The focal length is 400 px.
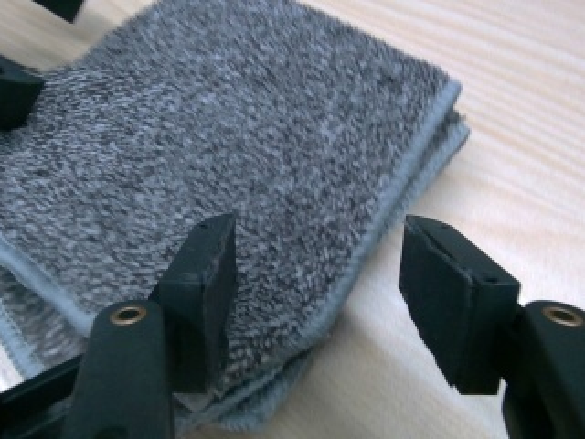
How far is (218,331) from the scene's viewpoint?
0.250 feet

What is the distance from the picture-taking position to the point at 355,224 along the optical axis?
0.117m

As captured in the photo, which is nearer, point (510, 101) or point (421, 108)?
point (421, 108)

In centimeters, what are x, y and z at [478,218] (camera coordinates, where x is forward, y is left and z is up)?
(14.6, -6.8, 0.0)

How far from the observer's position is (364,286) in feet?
0.429

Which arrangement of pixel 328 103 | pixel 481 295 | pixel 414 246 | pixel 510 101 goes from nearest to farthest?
pixel 481 295
pixel 414 246
pixel 328 103
pixel 510 101

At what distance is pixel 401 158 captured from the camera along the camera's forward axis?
4.90 inches

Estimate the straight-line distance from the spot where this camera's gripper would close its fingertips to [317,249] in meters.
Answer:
0.003

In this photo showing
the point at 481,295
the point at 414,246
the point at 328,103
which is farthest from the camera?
the point at 328,103

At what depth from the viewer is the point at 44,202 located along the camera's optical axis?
112mm

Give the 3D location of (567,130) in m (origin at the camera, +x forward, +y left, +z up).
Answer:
(0.170, -0.117, 0.038)

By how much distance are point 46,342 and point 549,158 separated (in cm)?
18.3

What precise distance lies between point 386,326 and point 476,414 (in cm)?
3.4

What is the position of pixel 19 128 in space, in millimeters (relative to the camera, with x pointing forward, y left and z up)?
(126, 88, 29)

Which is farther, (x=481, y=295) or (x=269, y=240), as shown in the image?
(x=269, y=240)

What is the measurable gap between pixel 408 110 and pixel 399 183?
0.090 ft

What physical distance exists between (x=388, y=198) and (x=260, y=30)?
8.3 cm

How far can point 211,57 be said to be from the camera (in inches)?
5.81

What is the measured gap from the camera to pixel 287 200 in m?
0.121

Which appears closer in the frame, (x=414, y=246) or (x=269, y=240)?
(x=414, y=246)

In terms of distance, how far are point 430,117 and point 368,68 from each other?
0.029m

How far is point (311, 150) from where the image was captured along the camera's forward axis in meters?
0.129

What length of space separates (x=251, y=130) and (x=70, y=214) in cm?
6.1

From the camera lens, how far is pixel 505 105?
6.93 inches

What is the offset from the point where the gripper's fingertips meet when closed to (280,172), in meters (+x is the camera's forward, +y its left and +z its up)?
(0.013, 0.010, 0.021)

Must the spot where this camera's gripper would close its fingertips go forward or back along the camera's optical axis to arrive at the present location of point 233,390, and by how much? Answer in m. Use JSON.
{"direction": "back", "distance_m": 0.018}

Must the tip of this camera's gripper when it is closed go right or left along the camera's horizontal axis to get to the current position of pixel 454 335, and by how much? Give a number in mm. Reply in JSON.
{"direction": "right", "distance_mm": 24}
